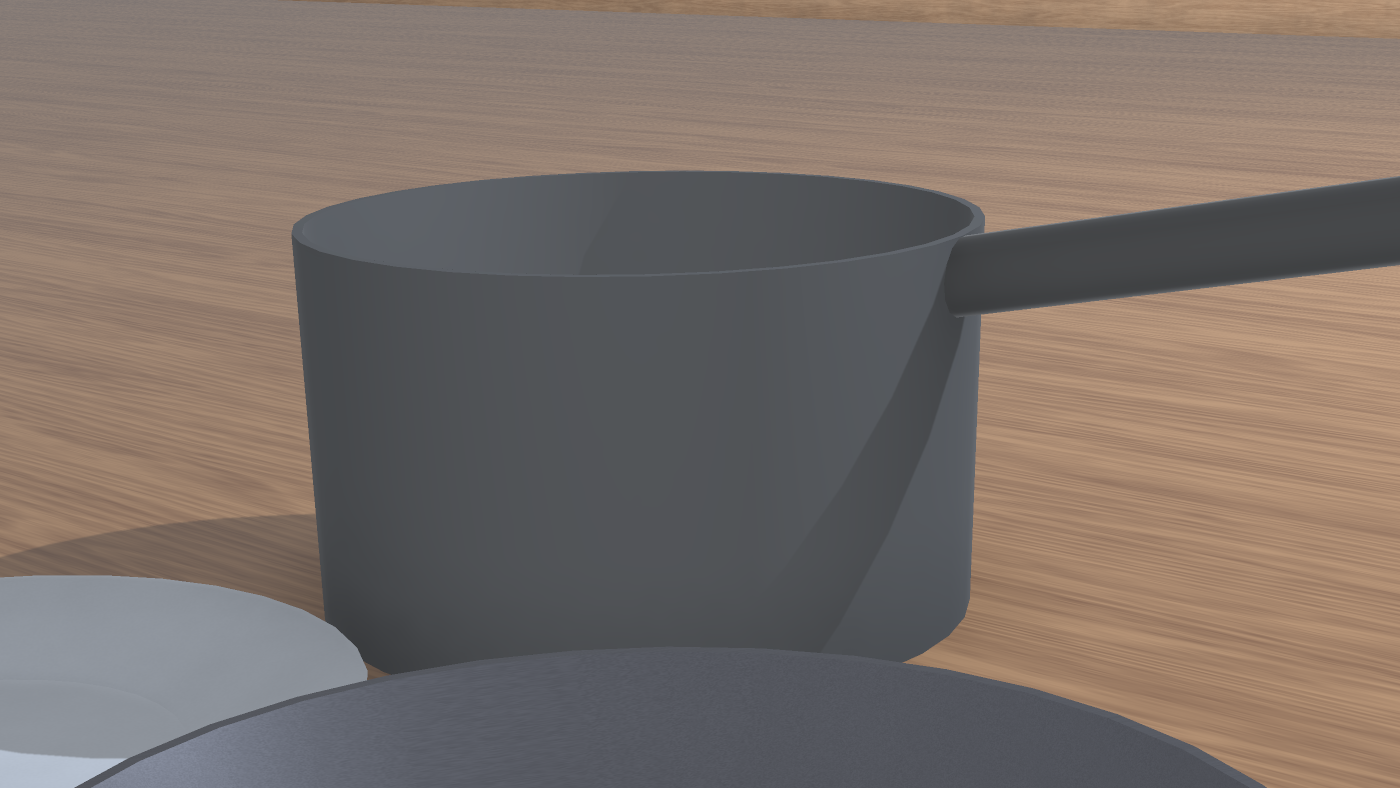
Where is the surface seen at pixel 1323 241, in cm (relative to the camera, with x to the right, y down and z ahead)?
(15.4, -3.8, 53.8)

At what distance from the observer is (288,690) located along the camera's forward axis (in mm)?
550

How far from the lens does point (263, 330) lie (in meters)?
1.06

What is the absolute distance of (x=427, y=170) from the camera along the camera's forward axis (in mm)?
1640

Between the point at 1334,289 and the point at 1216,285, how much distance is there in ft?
1.94

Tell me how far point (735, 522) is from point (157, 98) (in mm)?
1797

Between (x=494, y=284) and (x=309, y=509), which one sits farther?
(x=309, y=509)

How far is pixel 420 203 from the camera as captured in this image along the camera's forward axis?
70.1 cm

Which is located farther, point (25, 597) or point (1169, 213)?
point (25, 597)

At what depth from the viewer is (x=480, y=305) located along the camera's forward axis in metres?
0.55

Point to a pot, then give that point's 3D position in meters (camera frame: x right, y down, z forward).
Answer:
(698, 397), at (0.000, 0.001, 0.549)

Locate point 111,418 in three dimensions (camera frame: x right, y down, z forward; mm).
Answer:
(-240, 10, 891)

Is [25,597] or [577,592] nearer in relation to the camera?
[577,592]

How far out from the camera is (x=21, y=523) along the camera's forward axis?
2.447 feet

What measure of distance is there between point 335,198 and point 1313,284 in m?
0.68

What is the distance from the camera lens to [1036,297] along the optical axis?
578 millimetres

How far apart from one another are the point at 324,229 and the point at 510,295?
0.427 ft

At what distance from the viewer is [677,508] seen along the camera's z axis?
556 mm
